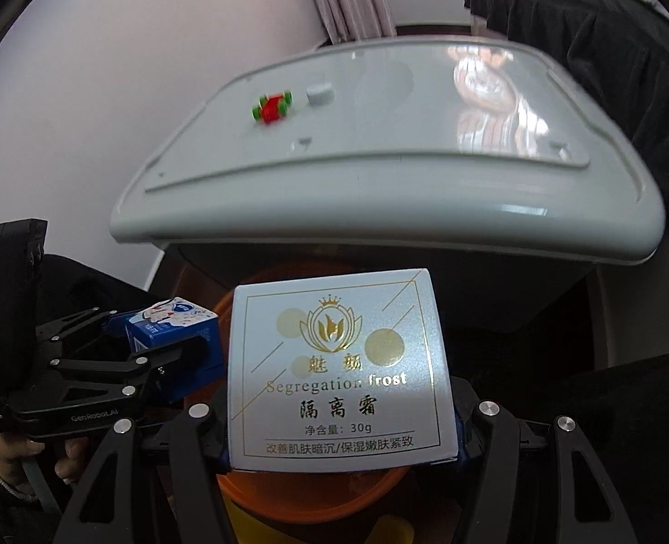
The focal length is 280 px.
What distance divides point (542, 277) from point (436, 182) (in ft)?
0.583

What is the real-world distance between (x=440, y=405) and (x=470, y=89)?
316 millimetres

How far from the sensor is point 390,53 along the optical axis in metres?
0.344

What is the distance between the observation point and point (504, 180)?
157 millimetres

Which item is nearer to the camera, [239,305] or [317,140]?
[239,305]

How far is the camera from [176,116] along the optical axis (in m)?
0.646

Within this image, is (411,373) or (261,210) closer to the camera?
(411,373)

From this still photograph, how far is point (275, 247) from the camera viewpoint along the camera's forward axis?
27.4cm

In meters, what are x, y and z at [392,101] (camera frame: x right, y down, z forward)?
(0.057, -0.177, 0.248)

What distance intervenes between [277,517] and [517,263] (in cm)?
30.6

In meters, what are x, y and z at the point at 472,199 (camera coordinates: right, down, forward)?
(0.083, -0.045, 0.153)

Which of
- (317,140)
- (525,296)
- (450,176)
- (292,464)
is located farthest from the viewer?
(525,296)

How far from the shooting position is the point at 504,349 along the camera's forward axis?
405 mm

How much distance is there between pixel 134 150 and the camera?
0.542m

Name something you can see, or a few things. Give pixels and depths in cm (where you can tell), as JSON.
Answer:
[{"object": "orange bin", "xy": [315, 494]}, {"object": "table", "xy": [388, 187], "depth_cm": 17.9}, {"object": "blue biscuit box", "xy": [169, 329], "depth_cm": 14.9}, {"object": "white cap", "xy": [320, 95], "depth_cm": 27.6}]

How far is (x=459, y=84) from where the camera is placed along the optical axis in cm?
24.4

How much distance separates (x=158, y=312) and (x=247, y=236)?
91mm

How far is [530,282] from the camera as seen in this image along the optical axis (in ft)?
0.824
